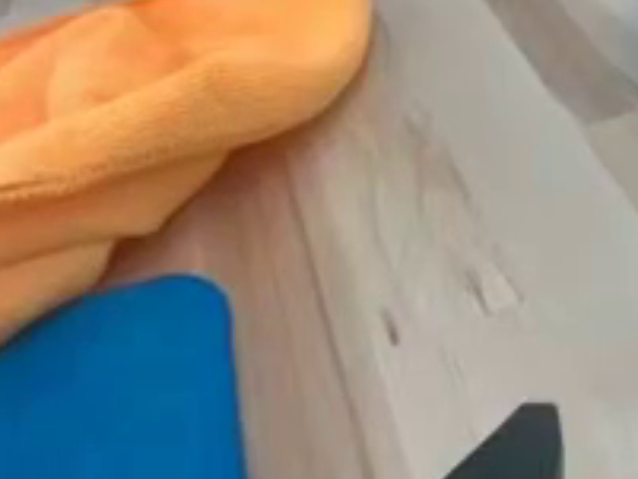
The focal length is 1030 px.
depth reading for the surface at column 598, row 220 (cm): 29.9
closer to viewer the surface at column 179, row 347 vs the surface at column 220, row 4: surface at column 179, row 347
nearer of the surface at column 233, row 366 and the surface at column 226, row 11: surface at column 233, row 366
